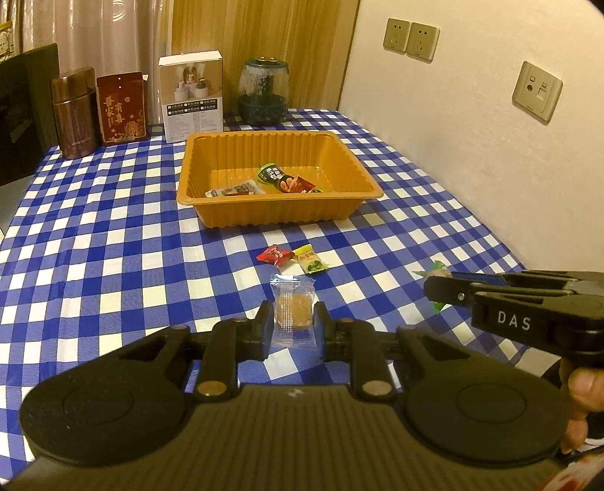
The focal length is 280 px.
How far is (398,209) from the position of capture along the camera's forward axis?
1.521 feet

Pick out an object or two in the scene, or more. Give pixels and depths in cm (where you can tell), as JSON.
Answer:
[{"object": "clear-wrapped snack", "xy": [292, 315]}, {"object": "red snack", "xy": [273, 255], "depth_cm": 33.4}, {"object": "yellow snack", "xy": [311, 261], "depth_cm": 33.7}, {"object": "snack packets", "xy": [281, 181], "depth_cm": 44.2}, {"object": "cream wall", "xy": [453, 125], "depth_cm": 48.5}, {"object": "tablecloth", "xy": [113, 246], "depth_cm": 32.3}]

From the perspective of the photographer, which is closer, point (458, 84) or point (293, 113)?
point (458, 84)

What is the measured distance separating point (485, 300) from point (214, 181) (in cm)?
43.2

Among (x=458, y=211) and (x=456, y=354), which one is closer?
(x=456, y=354)

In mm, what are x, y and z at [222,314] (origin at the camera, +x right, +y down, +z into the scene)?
(-75, 80, 283)

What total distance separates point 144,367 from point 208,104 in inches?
23.09

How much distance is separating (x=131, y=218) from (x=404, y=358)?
15.92 inches

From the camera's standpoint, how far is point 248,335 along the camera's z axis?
9.6 cm

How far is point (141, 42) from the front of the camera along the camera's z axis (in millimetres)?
996

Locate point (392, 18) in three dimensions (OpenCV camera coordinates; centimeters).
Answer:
(24.8, -55.7, 51.9)

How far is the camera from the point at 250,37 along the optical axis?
57.2cm

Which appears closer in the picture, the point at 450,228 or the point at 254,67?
the point at 450,228

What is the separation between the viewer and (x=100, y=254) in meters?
0.31

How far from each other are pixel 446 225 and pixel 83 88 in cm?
77.3

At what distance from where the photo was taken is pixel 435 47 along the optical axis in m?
0.45

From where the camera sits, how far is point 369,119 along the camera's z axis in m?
0.72

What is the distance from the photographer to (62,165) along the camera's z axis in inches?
17.59
